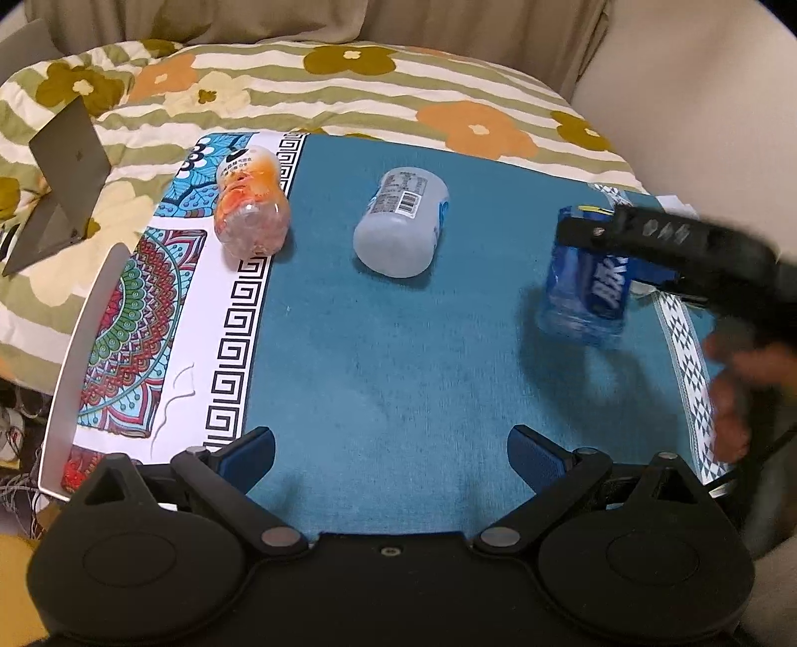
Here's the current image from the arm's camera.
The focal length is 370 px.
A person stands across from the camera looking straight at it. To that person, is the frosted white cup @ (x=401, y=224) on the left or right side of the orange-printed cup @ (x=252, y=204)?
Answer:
Left.
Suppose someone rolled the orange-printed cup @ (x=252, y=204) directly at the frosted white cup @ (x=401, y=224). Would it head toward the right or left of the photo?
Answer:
Right.
